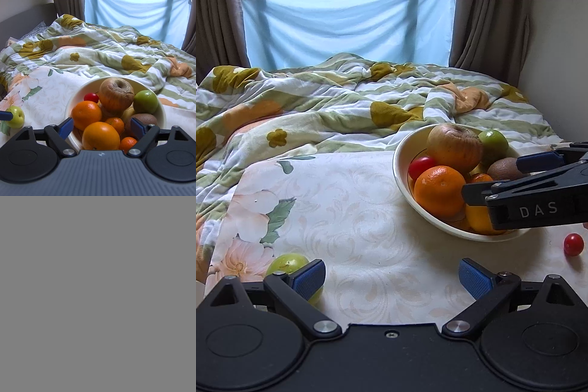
depth from camera for the bowl at (x=75, y=96)
(Unit: cm) Tell me briefly. Seen from the camera, the bowl at (x=75, y=96) lies at a depth of 23.2 centimetres.
How far back from the lens is the large smooth orange at (x=100, y=136) in cm? Tell me briefly. The distance from the camera to the large smooth orange at (x=100, y=136) is 15.2 centimetres.
Estimate depth: the point at (x=164, y=15). (Unit: cm) Tell me briefly. The distance from the camera to the point at (x=164, y=15) is 82.1 centimetres.
Range to the point at (x=193, y=109) in cm? Tell me briefly. The point at (x=193, y=109) is at a depth of 37.2 centimetres.
Estimate the camera's range to the point at (x=56, y=30). (Unit: cm) Tell me briefly. The depth of the point at (x=56, y=30) is 86.4 centimetres.
From the camera's point of view, is the point at (x=53, y=26) more than 60 centimetres away? Yes.
